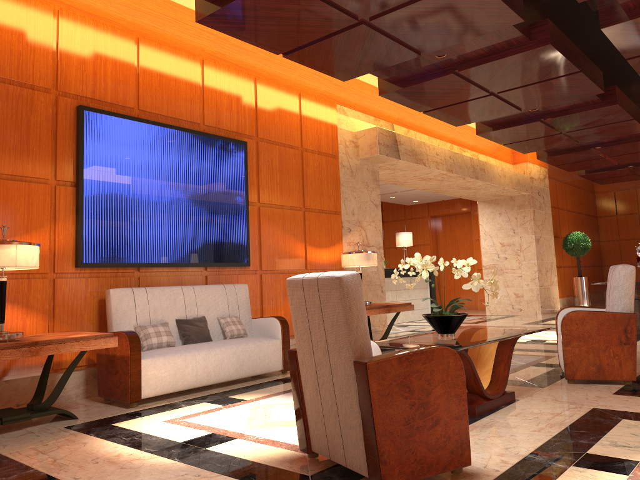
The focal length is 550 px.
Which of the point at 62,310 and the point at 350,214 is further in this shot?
the point at 350,214

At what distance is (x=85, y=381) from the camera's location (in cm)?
483

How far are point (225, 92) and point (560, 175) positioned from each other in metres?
12.3

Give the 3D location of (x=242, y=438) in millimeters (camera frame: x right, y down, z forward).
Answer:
(-470, 1333, 3347)

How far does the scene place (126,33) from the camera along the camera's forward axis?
5.46m

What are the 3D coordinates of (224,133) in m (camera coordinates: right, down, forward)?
(-1.09, -0.96, 6.32)

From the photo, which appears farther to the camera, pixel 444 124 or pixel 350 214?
pixel 444 124

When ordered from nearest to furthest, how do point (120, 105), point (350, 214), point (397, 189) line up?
point (120, 105)
point (350, 214)
point (397, 189)

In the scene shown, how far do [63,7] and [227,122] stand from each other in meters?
2.01

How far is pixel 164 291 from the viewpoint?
204 inches

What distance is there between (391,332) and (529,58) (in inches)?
206

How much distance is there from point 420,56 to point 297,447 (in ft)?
14.9

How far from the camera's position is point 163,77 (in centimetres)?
573

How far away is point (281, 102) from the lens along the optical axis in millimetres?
7073

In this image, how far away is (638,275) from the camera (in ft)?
56.7

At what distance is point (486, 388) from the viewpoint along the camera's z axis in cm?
400

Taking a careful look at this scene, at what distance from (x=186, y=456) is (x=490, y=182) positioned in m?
9.28

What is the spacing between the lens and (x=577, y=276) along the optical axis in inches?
623

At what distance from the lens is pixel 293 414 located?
12.8ft

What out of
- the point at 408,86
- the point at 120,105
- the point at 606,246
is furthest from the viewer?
the point at 606,246

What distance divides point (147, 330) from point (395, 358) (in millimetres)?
3032

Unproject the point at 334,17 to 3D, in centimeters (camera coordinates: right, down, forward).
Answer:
(13, -180, 499)
